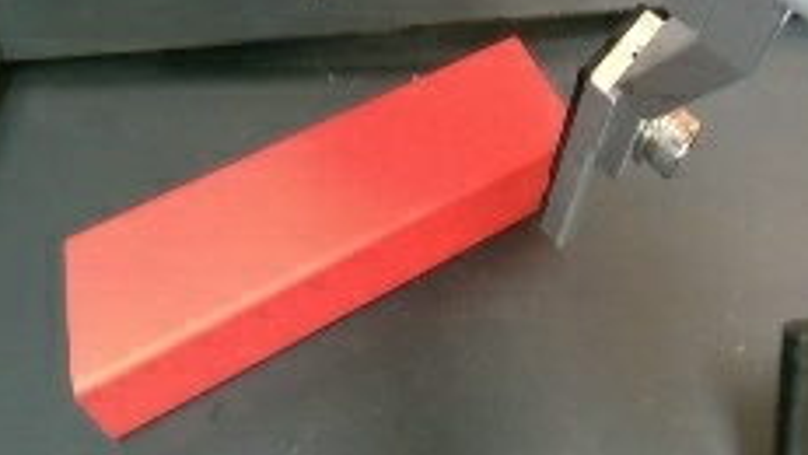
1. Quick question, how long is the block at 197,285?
14.7 cm
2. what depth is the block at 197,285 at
14.6 cm
